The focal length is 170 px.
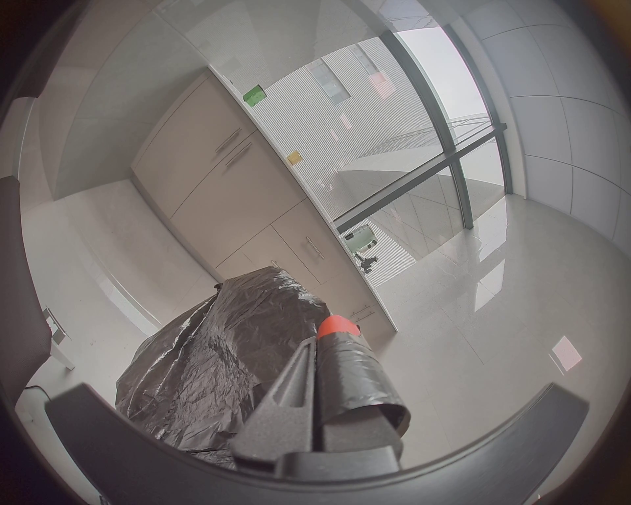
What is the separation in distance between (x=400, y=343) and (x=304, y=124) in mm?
1757

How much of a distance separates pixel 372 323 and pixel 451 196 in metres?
1.378

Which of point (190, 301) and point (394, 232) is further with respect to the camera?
point (394, 232)

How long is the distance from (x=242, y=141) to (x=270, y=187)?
24.2 cm

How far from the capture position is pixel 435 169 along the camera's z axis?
42.78 inches

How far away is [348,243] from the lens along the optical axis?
1.250 m

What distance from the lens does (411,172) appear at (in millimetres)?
1194

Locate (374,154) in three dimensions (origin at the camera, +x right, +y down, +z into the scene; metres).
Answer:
(0.448, -0.735, 1.131)

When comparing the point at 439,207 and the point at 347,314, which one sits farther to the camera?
the point at 439,207

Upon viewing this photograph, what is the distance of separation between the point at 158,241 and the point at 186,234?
0.170 meters

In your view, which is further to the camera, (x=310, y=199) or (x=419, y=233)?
(x=419, y=233)

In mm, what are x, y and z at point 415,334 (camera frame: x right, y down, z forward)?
(774, 630, 1114)

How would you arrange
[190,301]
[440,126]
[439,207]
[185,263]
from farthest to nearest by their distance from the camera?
[439,207] → [440,126] → [185,263] → [190,301]

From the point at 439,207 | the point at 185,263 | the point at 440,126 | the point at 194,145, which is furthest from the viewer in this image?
the point at 439,207

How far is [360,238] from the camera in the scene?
1.233 m

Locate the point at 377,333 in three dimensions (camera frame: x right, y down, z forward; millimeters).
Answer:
(496, 648, 1229)

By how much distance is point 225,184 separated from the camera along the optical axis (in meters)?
0.699

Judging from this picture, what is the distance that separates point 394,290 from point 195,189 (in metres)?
1.740

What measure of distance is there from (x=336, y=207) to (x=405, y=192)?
0.554 metres

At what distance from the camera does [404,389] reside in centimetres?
85.2

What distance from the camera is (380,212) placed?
52.61 inches

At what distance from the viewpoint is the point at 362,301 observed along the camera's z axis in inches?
41.49

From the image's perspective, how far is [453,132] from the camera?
3.362ft
